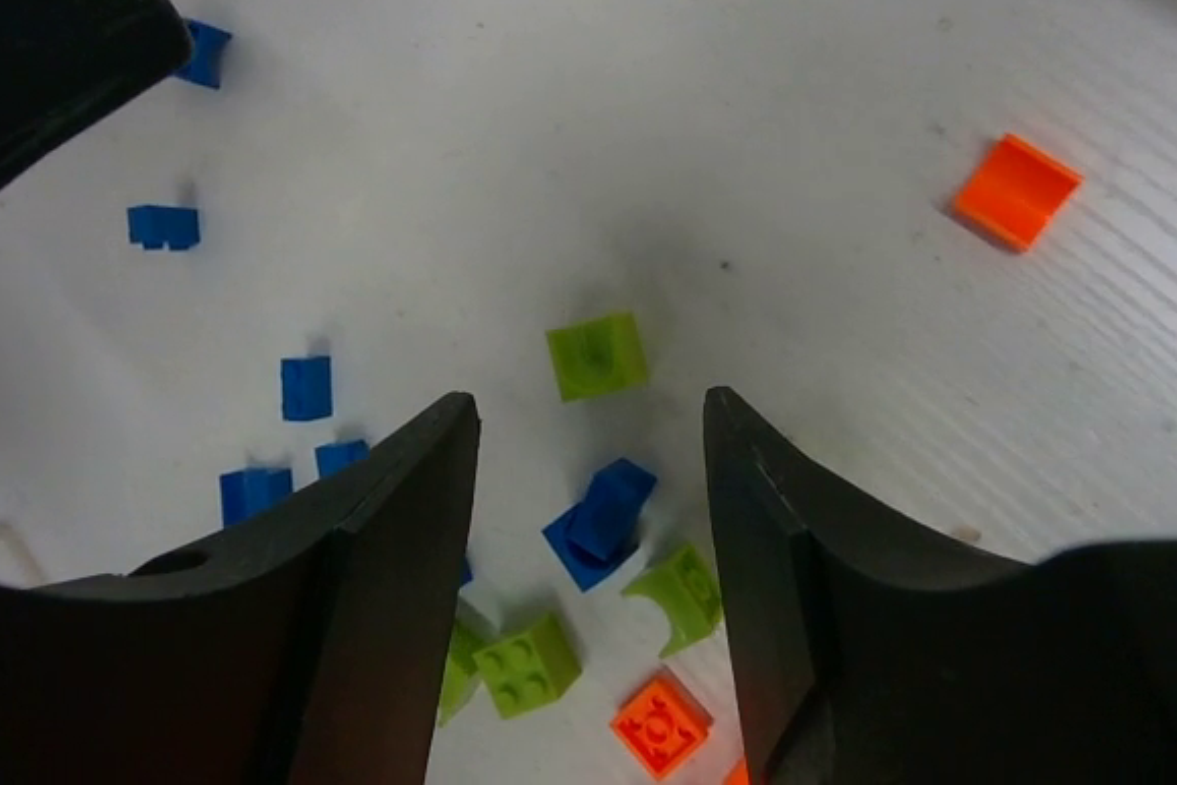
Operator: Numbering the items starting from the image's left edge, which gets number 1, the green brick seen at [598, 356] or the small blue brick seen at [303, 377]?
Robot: the small blue brick
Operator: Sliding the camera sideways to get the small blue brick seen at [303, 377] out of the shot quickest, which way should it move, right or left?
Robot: right
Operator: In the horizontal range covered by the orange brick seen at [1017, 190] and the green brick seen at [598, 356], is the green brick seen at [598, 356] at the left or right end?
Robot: left
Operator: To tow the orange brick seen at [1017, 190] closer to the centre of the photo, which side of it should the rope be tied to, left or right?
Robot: left
